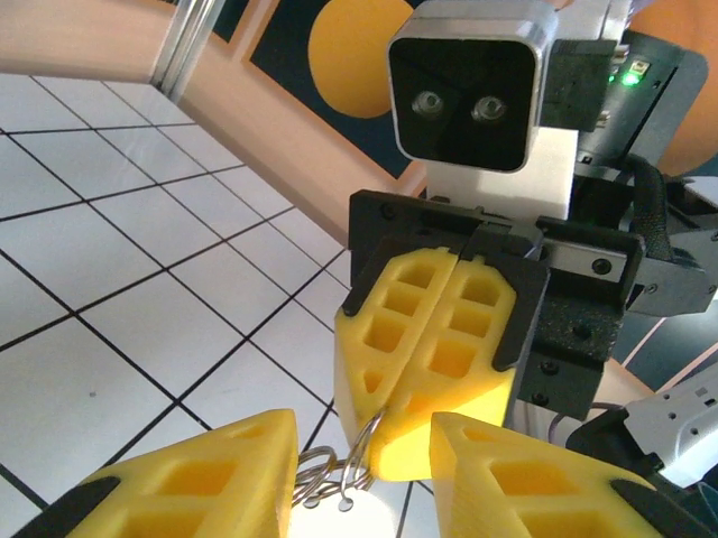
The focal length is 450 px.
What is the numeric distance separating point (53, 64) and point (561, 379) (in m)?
0.673

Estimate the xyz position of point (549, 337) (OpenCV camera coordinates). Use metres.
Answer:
(0.069, 0.024, 0.158)

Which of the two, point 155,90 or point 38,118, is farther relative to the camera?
point 155,90

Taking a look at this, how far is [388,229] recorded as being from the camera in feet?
0.553

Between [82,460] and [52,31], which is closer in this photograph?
[82,460]

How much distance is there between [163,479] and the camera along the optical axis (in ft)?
0.215

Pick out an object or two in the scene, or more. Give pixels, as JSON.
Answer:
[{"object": "coiled keyring", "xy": [320, 471]}]

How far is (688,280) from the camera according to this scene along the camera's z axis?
218mm

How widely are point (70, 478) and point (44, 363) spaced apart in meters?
0.079

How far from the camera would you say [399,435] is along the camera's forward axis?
0.102 m

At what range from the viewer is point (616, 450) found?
1.288ft

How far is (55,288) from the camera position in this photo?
329 mm

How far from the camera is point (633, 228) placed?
0.214m

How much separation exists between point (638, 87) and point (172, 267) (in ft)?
1.261

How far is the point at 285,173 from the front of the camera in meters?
0.748

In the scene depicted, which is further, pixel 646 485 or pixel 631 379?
pixel 631 379

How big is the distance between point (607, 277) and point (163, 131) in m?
0.602

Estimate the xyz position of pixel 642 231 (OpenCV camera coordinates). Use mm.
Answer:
(133, -19, 205)
